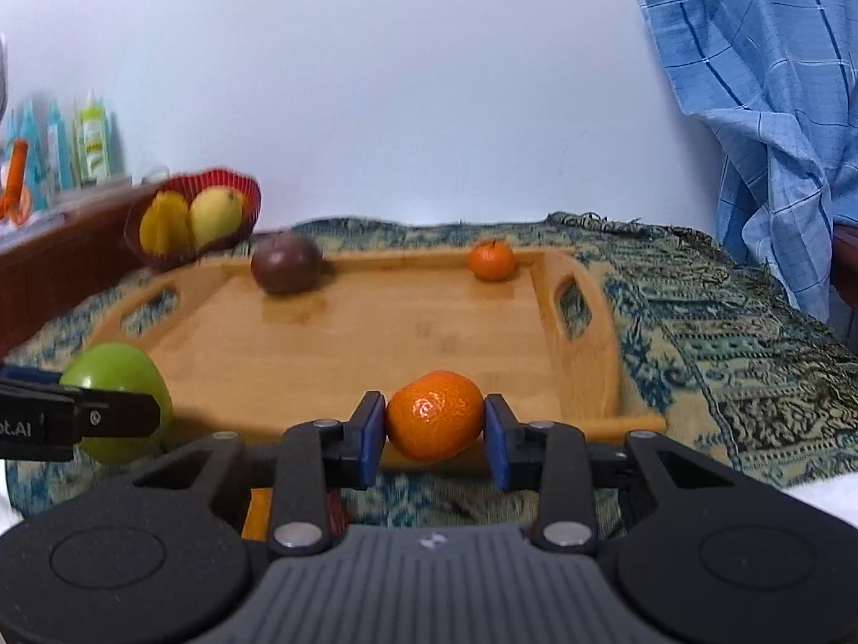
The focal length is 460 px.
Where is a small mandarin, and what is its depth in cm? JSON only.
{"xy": [434, 413], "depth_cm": 13.1}
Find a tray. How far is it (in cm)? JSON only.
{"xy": [410, 342], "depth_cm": 30.3}
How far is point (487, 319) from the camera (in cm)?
32.6
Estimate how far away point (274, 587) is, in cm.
4.5
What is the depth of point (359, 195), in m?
0.777
